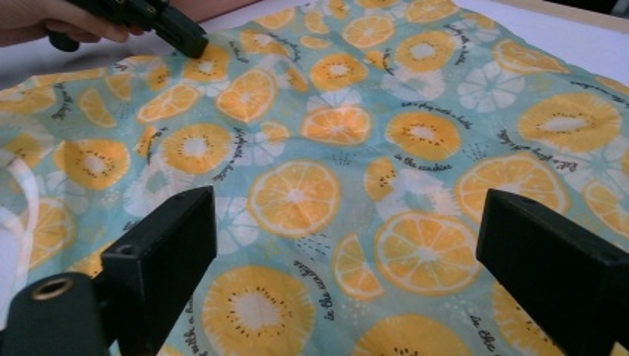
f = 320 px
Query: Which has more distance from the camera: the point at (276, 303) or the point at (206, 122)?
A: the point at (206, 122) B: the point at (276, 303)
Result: A
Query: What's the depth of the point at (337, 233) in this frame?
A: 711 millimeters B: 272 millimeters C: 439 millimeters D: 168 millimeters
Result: D
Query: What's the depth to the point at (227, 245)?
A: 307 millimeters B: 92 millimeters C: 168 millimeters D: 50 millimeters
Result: C
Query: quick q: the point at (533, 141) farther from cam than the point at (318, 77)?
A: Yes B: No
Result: B
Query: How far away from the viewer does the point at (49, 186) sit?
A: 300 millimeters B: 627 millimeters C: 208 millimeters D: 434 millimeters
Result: C
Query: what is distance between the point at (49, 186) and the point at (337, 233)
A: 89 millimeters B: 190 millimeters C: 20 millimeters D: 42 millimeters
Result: B
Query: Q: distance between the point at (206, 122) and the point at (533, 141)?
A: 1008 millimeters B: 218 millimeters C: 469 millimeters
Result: B
